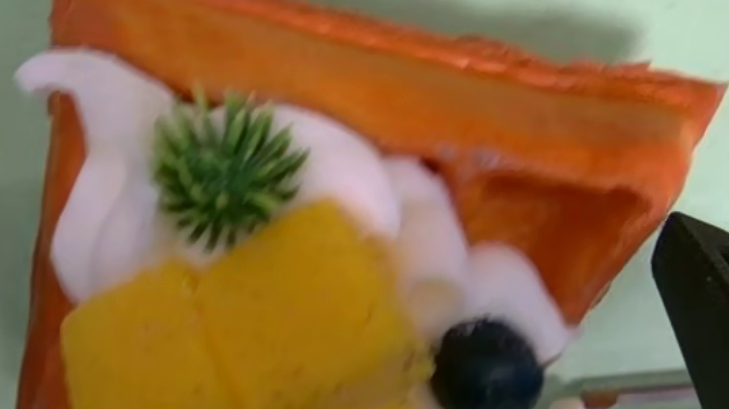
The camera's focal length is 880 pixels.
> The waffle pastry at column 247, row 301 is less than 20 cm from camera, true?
Yes
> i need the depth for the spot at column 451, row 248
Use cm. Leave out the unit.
9.9
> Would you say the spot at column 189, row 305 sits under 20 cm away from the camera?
Yes
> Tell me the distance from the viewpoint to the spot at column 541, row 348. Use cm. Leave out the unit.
10.2
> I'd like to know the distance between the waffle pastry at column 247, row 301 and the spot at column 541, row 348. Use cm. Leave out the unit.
3.4
